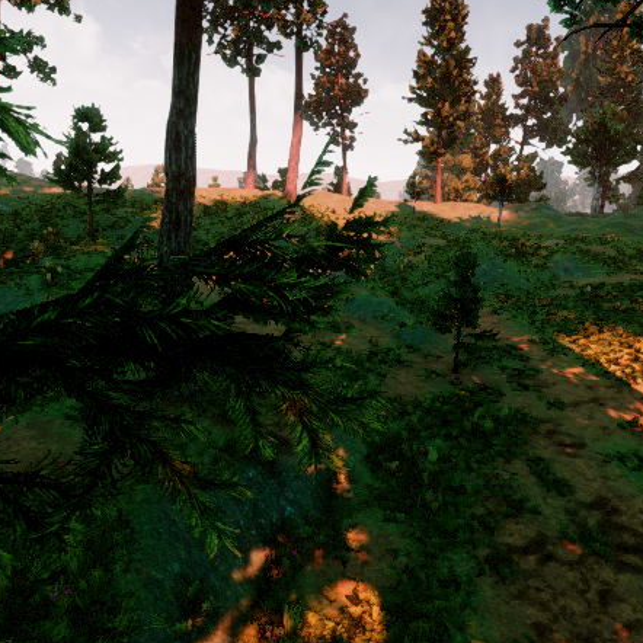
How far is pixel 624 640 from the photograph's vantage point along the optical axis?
6030 millimetres

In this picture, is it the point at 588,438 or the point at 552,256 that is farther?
the point at 552,256

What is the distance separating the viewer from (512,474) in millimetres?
8971

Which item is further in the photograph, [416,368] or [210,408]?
[416,368]

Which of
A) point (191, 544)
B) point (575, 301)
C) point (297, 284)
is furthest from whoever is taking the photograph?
point (575, 301)

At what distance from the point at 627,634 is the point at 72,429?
8524mm

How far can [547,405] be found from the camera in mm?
12014

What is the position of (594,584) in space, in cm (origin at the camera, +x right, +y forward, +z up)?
(387, 681, -365)

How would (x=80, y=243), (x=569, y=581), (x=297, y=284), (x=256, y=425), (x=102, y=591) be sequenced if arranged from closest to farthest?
1. (x=256, y=425)
2. (x=297, y=284)
3. (x=102, y=591)
4. (x=569, y=581)
5. (x=80, y=243)

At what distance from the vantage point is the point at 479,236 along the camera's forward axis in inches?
1154

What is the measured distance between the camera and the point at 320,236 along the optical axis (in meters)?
25.8

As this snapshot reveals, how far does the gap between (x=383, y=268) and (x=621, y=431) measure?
14612mm

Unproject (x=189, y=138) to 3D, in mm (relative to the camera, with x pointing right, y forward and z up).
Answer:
(-2349, 8180, 3319)

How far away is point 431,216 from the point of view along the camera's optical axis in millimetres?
38397

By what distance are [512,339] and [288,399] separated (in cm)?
1639

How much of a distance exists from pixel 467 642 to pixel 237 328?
1087 cm

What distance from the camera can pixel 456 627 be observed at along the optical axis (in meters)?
5.99

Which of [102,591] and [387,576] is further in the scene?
[387,576]

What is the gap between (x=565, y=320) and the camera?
18027mm

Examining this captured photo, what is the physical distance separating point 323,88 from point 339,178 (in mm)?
12671

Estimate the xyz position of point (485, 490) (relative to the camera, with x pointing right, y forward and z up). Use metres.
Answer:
(2.96, 8.56, -2.97)

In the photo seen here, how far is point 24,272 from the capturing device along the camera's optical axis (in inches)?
618

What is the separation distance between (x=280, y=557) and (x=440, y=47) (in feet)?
166
